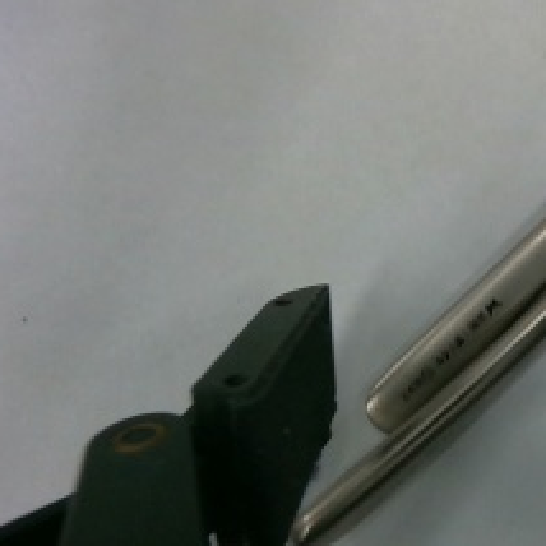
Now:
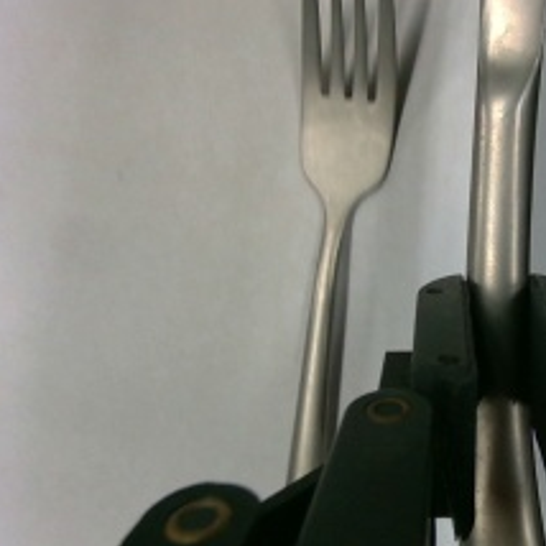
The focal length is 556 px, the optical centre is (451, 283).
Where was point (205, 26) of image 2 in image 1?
out of view
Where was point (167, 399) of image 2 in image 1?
[361, 43]
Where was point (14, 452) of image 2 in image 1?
[131, 30]
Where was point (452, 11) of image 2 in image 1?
out of view
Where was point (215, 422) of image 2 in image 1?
[408, 95]
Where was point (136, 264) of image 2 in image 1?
out of view
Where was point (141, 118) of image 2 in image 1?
out of view
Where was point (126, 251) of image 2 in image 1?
out of view
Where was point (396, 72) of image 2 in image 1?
out of view
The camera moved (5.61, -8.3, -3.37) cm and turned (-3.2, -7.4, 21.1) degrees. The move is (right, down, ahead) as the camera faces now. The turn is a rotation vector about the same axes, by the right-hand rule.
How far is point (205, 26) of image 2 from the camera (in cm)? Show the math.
In image 1: out of view, so can't triangulate
Depth ≈ 14.2 cm
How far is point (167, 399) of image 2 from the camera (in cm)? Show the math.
In image 1: (361, 43)
Lens distortion: small
Without the rotation = (361, 43) rotated by (3.2, 7.4, -21.1) degrees = (345, 48)
Parallax in y = 48 − 399 = -351 px
Pixels from centre = 48 − 283 = -235 px
Depth = (focal length × move down − pixels from centre × move ahead) ÷ parallax = (556 × (-8.3) − (-235) × (-3.37)) ÷ (-351) = (-4614.8 − 791.95) ÷ (-351) = -5406.75 ÷ (-351) = 15.4 cm
